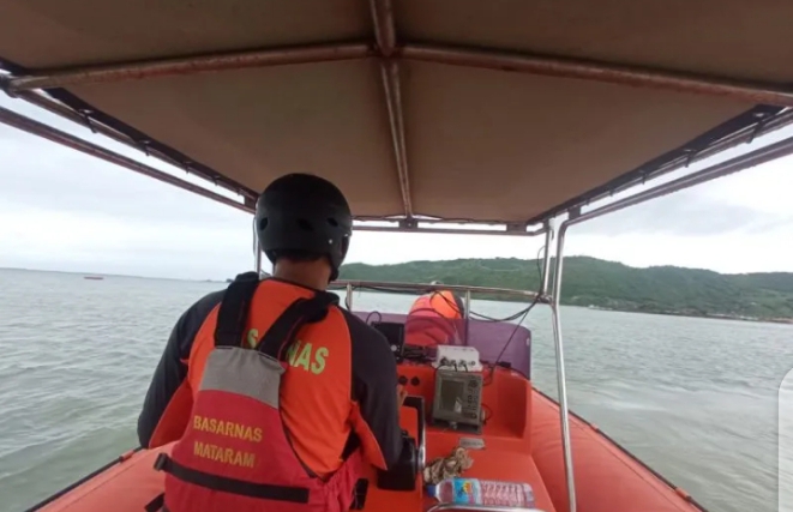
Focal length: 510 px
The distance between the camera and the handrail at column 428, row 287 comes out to 2.4 m.
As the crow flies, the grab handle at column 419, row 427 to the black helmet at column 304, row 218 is 0.8 m.
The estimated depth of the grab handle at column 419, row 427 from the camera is 1.6 m.
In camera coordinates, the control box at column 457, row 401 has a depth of 2.0 m.
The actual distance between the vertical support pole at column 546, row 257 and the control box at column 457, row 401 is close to 0.8 m.
